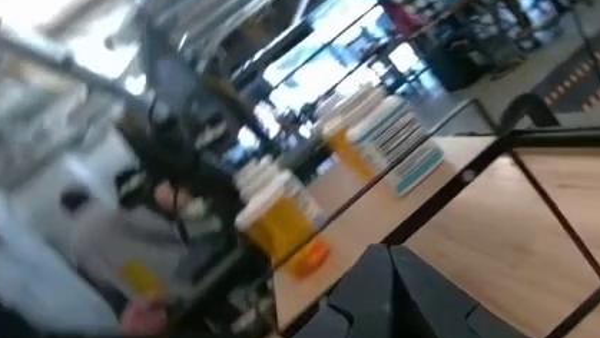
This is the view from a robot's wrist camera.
Pixel [340, 322] has a depth from the camera of 0.07 meters.
The z-distance from the camera to pixel [367, 16] is 4.02 meters.
The estimated distance from pixel [533, 234] to pixel [367, 16] is 3.85 meters.
